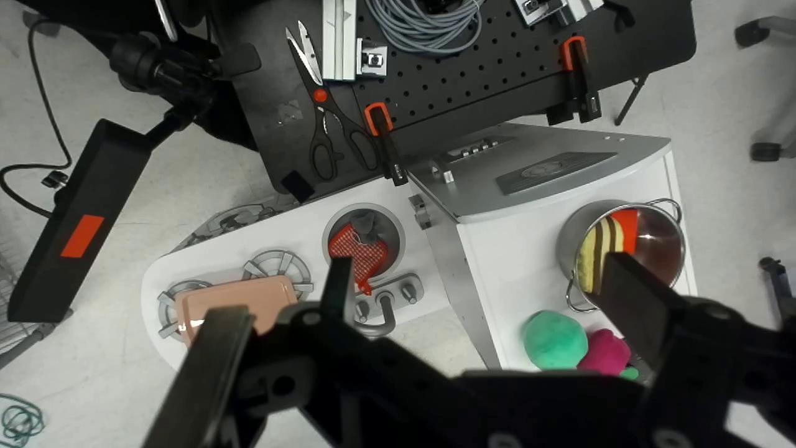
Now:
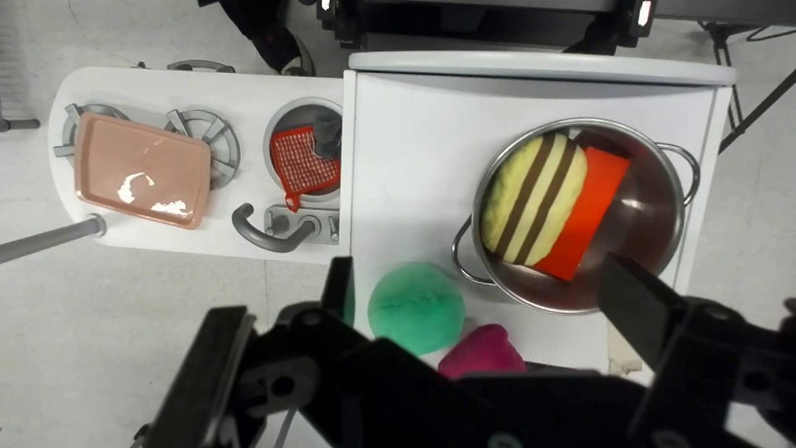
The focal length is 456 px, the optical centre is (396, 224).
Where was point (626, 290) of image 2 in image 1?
on the gripper
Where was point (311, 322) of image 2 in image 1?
on the gripper
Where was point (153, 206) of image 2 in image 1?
hidden
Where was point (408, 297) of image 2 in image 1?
[555, 339]
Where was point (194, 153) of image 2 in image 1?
[276, 287]
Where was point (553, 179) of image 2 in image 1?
[610, 244]
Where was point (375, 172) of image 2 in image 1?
[494, 273]
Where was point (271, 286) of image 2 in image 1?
hidden
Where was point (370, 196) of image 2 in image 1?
[496, 288]
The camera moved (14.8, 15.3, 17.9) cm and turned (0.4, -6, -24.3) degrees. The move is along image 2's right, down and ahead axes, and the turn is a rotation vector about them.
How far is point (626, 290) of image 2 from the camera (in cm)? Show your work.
Same point in image 1: it moves with the camera, so can't triangulate
Depth: about 14.5 cm
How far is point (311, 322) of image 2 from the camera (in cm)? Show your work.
Same point in image 1: it moves with the camera, so can't triangulate
Depth: about 11.3 cm
